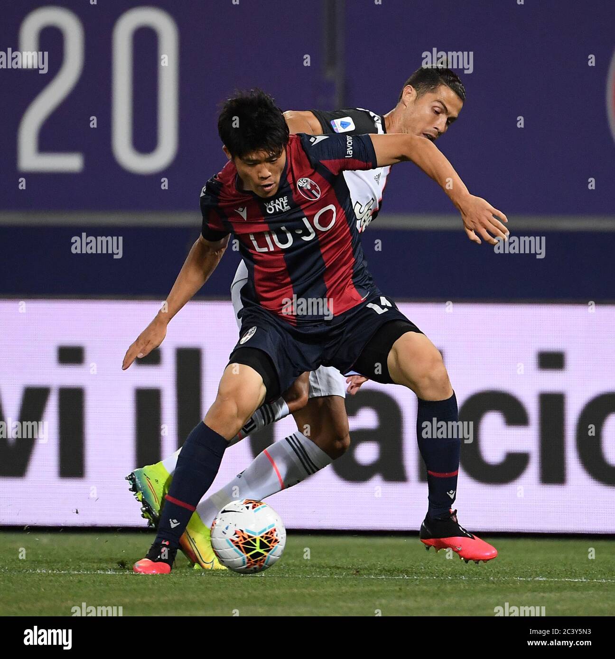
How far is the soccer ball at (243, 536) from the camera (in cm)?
740.6
